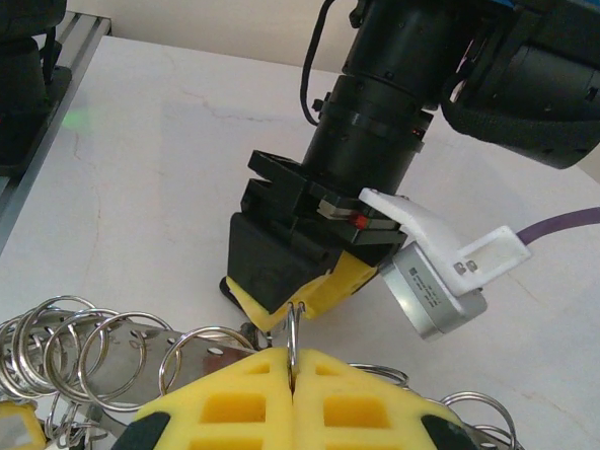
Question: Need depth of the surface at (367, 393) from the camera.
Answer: Approx. 0.072 meters

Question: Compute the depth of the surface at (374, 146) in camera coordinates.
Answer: Approx. 0.200 meters

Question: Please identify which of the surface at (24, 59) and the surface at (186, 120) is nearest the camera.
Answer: The surface at (24, 59)

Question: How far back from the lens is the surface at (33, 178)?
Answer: Approx. 0.318 meters

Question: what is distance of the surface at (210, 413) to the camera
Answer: Approx. 0.069 meters

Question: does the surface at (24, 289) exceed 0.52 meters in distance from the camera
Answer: Nope

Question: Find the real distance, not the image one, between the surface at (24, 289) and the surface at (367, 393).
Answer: Approx. 0.252 meters

